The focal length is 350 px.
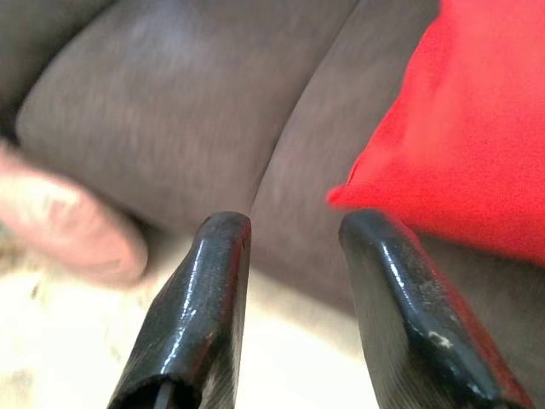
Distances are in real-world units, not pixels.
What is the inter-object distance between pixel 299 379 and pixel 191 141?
48.3cm

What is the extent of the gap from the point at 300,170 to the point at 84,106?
14.01 inches

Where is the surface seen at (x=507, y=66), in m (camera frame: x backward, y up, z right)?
(-0.217, 0.086, 0.148)

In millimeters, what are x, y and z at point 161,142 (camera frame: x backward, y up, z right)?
(-445, 77, -146)

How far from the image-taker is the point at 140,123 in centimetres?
46.0

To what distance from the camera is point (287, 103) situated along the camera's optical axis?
41.2 centimetres

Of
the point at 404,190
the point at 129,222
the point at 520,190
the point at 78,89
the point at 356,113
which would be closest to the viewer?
the point at 520,190

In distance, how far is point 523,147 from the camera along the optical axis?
20.1 centimetres

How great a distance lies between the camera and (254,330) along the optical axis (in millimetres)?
711

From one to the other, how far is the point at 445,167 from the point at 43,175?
703 mm

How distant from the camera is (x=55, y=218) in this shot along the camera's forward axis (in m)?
0.639

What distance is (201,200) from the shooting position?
0.430m

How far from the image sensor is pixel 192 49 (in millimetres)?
472

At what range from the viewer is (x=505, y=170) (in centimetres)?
20.5

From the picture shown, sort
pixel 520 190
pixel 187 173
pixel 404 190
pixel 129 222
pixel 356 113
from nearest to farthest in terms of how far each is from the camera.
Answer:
1. pixel 520 190
2. pixel 404 190
3. pixel 356 113
4. pixel 187 173
5. pixel 129 222

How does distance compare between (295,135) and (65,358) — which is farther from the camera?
(65,358)

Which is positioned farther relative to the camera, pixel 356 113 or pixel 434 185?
pixel 356 113

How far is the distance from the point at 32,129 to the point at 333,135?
1.686ft

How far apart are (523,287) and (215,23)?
0.477 m

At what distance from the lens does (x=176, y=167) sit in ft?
1.428

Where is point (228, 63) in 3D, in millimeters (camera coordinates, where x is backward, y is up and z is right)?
(-445, 179, -59)

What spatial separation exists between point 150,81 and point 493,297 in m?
0.468

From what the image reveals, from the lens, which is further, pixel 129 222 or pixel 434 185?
pixel 129 222
